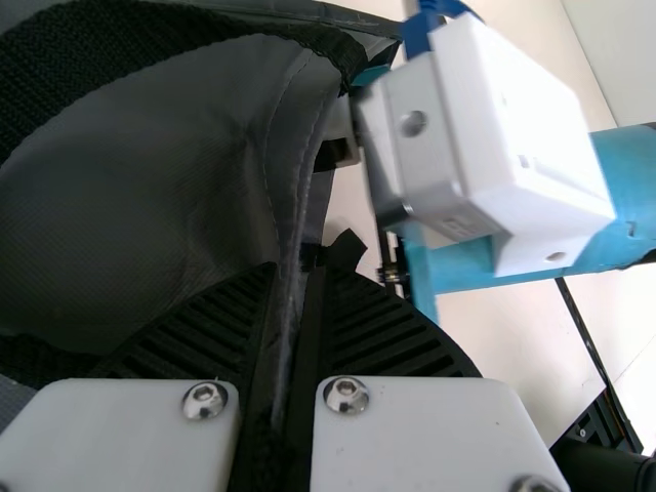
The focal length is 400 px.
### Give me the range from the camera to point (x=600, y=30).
63.1 cm.

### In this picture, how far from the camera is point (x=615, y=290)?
54.9 cm.

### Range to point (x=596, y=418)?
47.3 cm.

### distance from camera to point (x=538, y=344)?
45.1 cm.

